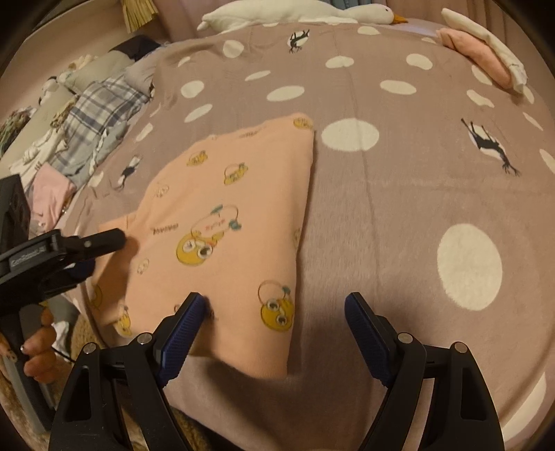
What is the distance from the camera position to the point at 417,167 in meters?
0.16

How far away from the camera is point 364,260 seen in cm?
13.6

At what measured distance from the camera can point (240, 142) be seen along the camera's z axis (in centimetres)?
19.9

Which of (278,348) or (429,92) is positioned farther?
(429,92)

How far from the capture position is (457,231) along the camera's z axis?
0.12 m

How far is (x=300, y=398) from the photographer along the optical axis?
0.10 meters

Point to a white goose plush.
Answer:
[295,12]

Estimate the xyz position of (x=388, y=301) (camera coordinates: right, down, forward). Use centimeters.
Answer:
(7.0, 3.9, 11.8)

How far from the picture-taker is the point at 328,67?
0.35m

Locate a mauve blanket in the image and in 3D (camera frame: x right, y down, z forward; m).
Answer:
(398, 194), at (0.100, -0.037, 0.155)

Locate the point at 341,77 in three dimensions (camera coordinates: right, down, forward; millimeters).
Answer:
(124, -310, 311)

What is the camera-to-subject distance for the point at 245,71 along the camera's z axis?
0.45 meters

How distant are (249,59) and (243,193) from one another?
1.860ft

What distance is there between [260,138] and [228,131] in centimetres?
12.5

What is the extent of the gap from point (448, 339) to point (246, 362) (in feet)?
0.41

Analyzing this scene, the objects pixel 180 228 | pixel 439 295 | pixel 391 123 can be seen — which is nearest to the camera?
pixel 439 295

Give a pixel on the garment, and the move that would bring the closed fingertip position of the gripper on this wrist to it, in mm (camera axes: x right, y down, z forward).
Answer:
[228, 222], offset (-33, -48, 10)

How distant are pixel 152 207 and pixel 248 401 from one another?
18.7 cm

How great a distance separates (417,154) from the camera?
170 millimetres
